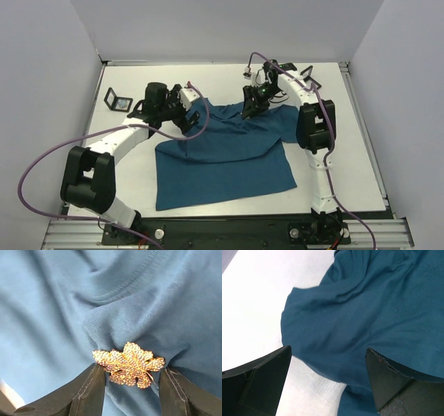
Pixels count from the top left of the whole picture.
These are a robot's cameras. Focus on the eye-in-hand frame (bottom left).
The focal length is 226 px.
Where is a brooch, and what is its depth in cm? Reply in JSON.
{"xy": [129, 363], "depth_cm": 14.2}
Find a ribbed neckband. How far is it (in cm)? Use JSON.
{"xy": [140, 256], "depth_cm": 13.4}
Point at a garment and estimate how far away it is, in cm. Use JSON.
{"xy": [214, 304], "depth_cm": 12.5}
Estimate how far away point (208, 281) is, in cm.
12.2
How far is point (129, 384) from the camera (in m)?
0.151
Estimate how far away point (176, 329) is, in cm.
13.4
